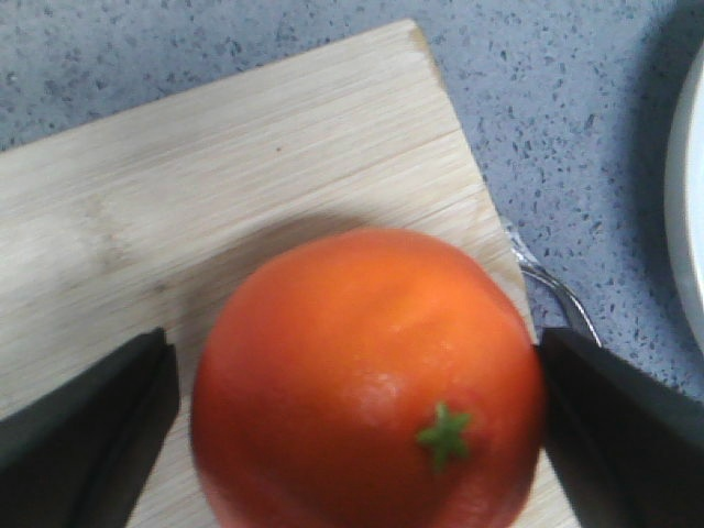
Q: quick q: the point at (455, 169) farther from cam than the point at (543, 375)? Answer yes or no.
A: Yes.
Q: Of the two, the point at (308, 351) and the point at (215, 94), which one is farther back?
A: My answer is the point at (215, 94).
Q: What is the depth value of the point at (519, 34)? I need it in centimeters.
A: It's about 17.9 cm away.
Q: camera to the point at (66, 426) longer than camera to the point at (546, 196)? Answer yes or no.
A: No.
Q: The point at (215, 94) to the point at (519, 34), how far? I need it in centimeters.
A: 10.4 cm or so.
